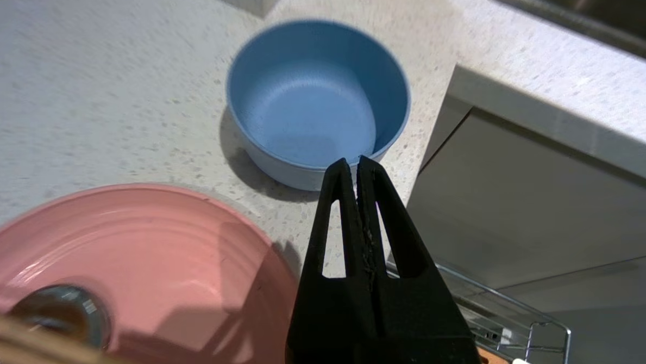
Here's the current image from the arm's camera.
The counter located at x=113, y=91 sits 28.1 centimeters from the camera.
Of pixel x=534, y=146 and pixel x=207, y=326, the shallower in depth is pixel x=207, y=326.
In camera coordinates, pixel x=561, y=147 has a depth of 38.0 centimeters.
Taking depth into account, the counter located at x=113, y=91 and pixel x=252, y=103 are 11.8 centimeters apart.
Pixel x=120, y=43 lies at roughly 30.2 centimeters from the camera.
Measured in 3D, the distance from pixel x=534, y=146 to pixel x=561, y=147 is 2.5 centimeters.
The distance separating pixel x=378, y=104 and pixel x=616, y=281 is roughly 59.3 centimeters.
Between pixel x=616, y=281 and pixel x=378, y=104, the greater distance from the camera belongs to pixel x=616, y=281.
